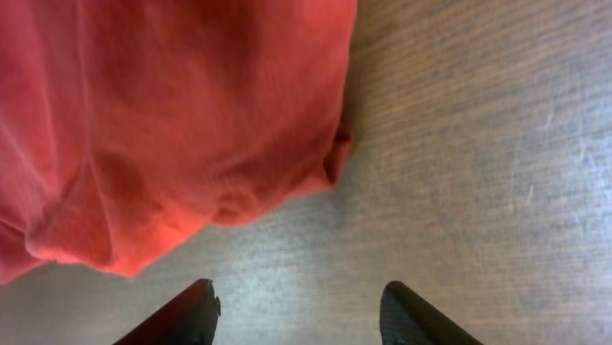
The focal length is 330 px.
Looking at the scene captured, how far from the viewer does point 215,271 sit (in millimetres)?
169

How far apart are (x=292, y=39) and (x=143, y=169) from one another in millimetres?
67

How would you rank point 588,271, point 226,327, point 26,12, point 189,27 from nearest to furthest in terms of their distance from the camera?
point 189,27
point 588,271
point 26,12
point 226,327

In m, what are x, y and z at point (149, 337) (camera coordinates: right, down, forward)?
(-0.029, 0.030, 0.060)

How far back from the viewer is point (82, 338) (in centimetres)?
27.2

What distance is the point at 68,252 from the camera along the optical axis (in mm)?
135

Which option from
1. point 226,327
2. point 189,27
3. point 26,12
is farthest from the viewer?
point 226,327

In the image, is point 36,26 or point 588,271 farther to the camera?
point 36,26

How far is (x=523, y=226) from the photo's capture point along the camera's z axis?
10.4cm

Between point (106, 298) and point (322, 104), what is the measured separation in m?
0.225

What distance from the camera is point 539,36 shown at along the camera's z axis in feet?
0.273

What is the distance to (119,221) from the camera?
123 mm

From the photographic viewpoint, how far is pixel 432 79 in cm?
9.6

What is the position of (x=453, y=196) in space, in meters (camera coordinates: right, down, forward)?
(0.048, 0.008, 0.108)

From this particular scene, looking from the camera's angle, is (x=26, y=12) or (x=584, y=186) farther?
(x=26, y=12)

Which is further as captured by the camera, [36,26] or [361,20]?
[36,26]

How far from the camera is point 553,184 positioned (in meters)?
0.096

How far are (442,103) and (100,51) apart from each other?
0.099 m

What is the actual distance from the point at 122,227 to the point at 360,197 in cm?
9.1

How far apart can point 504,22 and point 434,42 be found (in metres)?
0.017

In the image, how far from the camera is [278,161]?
0.307 feet

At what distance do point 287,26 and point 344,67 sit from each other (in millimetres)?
19

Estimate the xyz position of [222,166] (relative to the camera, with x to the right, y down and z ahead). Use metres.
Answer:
(-0.024, -0.002, 0.096)
